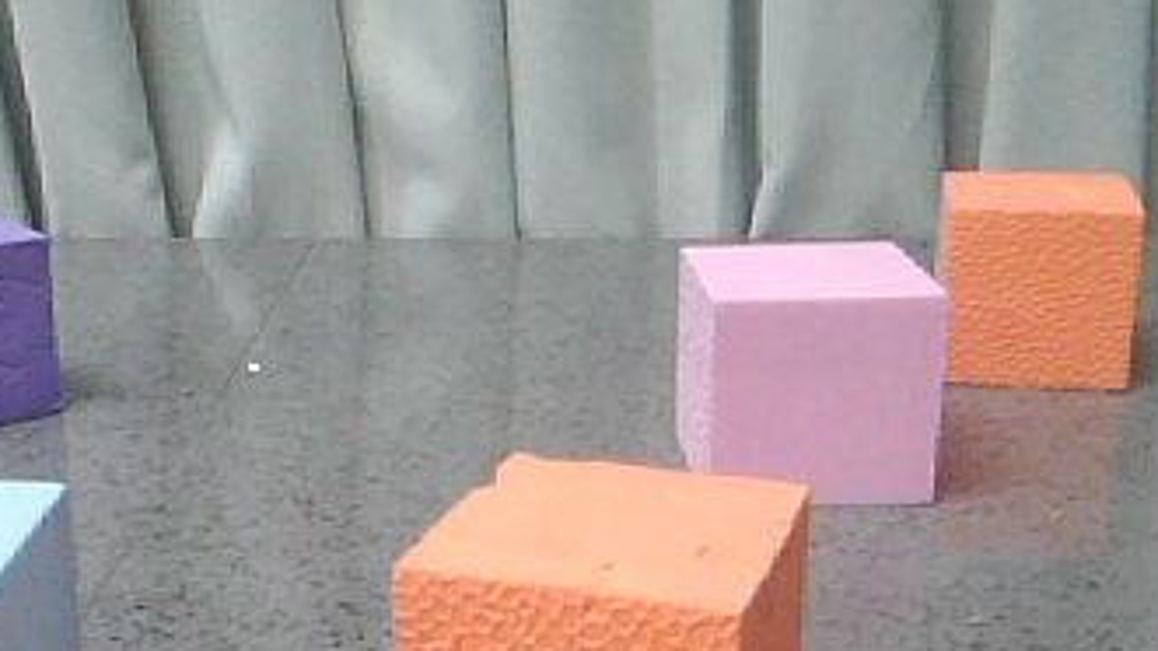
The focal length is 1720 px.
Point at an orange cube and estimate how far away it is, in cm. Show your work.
Position in the image: (1033, 246)
Edge pixels: (1040, 173), (1040, 386)
Span in the image = 386 - 173 = 213 px
Real span ≈ 7.2 cm
Depth = focal length · real span / span in the image = 1720 · 7.2 / 213 = 58.1 cm
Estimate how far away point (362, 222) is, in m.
0.788
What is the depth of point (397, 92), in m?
0.768
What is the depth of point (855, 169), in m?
0.764
